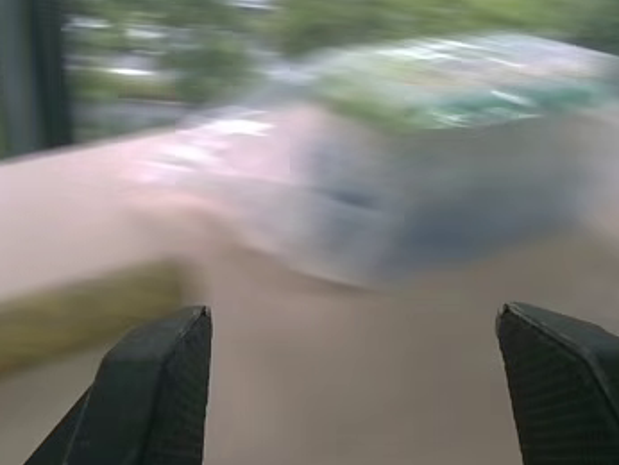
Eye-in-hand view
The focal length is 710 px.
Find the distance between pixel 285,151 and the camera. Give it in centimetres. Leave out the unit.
53.3
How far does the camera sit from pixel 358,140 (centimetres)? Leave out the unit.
50.9
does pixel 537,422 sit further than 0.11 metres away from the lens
No
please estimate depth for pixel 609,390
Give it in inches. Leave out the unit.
2.8
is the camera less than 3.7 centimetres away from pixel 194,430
No
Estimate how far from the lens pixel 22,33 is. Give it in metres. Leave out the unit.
0.916
